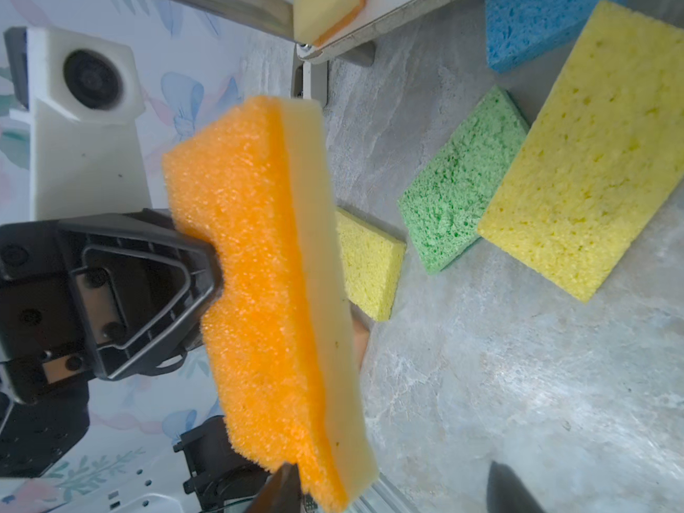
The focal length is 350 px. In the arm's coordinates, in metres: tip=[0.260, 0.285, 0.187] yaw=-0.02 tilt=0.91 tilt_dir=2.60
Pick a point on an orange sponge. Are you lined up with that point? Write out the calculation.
Orange sponge: pixel (249, 188)
Where the gripper would land if lowered vertically: (602, 359)
Error right in the picture ≈ -0.035 m
Error up in the picture ≈ 0.075 m
Picture right, in the arm's axes = (cos(yaw), sin(yaw)) = (cos(-0.02), sin(-0.02)) = (1.000, -0.020)
Picture up, in the arm's axes = (-sin(yaw), cos(yaw)) = (0.020, 1.000)
Move = error right × picture right + error up × picture up = -0.035 × (1.000, -0.020) + 0.075 × (0.020, 1.000) = (-0.034, 0.076) m
New position = tip + move = (0.260, 0.285) + (-0.034, 0.076) = (0.226, 0.361) m
Length of the move = √((-0.034)² + 0.076²) = 0.083 m
Lined up (within 0.02 m)? 0.083 ≥ 0.02, so no
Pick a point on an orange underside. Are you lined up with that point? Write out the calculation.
Orange underside: pixel (333, 31)
Where the gripper would land if lowered vertically: (602, 359)
Error right in the picture ≈ -0.169 m
Error up in the picture ≈ 0.220 m
Picture right, in the arm's axes = (cos(yaw), sin(yaw)) = (cos(-0.02), sin(-0.02)) = (1.000, -0.020)
Picture up, in the arm's axes = (-sin(yaw), cos(yaw)) = (0.020, 1.000)
Move = error right × picture right + error up × picture up = -0.169 × (1.000, -0.020) + 0.220 × (0.020, 1.000) = (-0.165, 0.223) m
New position = tip + move = (0.260, 0.285) + (-0.165, 0.223) = (0.095, 0.508) m
Length of the move = √((-0.165)² + 0.223²) = 0.277 m
Lined up (within 0.02 m)? 0.277 ≥ 0.02, so no
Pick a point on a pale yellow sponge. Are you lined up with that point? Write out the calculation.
Pale yellow sponge: pixel (372, 251)
Where the gripper would land if lowered vertically: (602, 359)
Error right in the picture ≈ -0.196 m
Error up in the picture ≈ 0.063 m
Picture right, in the arm's axes = (cos(yaw), sin(yaw)) = (cos(-0.02), sin(-0.02)) = (1.000, -0.020)
Picture up, in the arm's axes = (-sin(yaw), cos(yaw)) = (0.020, 1.000)
Move = error right × picture right + error up × picture up = -0.196 × (1.000, -0.020) + 0.063 × (0.020, 1.000) = (-0.195, 0.067) m
New position = tip + move = (0.260, 0.285) + (-0.195, 0.067) = (0.065, 0.352) m
Length of the move = √((-0.195)² + 0.067²) = 0.206 m
Lined up (within 0.02 m)? 0.206 ≥ 0.02, so no
